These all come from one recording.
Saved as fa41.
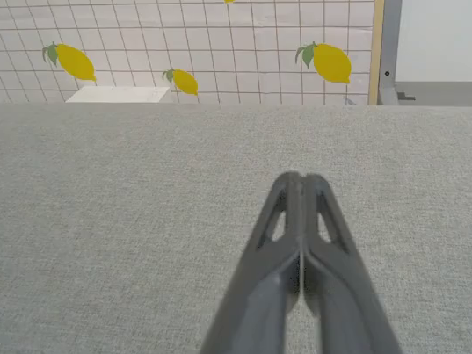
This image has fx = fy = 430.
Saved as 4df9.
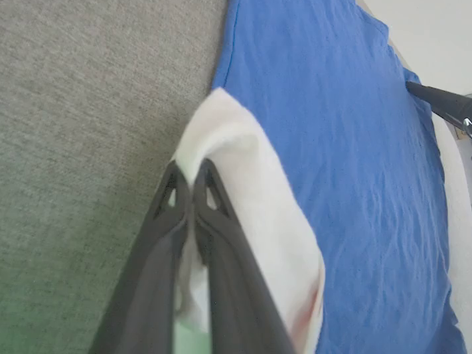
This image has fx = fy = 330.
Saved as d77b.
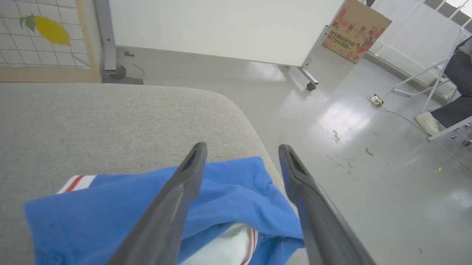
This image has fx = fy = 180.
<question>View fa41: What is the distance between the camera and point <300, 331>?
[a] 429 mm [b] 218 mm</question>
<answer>[b]</answer>
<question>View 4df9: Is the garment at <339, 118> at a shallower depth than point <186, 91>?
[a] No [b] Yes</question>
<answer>[a]</answer>
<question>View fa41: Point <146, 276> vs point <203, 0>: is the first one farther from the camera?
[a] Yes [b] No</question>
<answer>[b]</answer>
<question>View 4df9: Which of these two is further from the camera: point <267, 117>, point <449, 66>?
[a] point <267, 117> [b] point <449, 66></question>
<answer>[b]</answer>
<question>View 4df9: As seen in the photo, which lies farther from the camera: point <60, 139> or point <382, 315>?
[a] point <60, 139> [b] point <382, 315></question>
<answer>[b]</answer>
